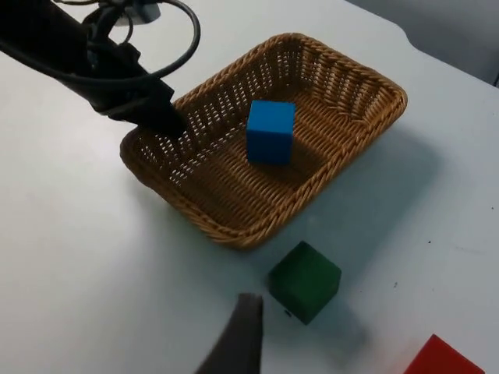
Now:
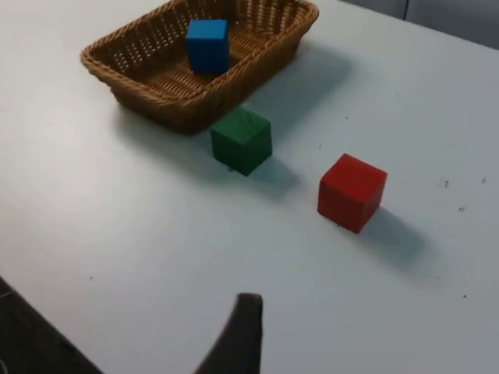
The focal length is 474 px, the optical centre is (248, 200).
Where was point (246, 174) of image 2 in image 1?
[307, 323]
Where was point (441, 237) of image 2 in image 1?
out of view
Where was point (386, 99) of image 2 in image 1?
[478, 218]
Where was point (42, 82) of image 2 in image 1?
[79, 156]
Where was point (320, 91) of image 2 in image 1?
[397, 198]
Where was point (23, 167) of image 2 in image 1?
[54, 283]
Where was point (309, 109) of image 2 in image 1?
[384, 225]
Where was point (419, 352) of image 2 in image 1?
out of view
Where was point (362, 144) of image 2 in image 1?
[447, 288]
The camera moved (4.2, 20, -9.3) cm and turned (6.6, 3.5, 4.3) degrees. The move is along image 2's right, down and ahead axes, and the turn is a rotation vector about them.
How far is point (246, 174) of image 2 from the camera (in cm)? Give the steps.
Same point in image 1: (307, 323)
Lens distortion: small
Without the rotation = (307, 323) rotated by (-6.6, -3.5, -4.3) degrees = (291, 378)
Parallax in y = 378 - 174 = 204 px
Pixels from centre = 378 - 200 = 178 px
Depth = (focal length * move down - pixels from centre * move ahead) / parallax = (474 * 20 - 178 * (-9.3)) / 204 = (9480 - (-1655.4)) / 204 = 11135.4 / 204 = 54.6 cm
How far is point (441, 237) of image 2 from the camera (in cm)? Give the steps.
Same point in image 1: out of view, so can't triangulate
Depth by eye ~ 48.3 cm
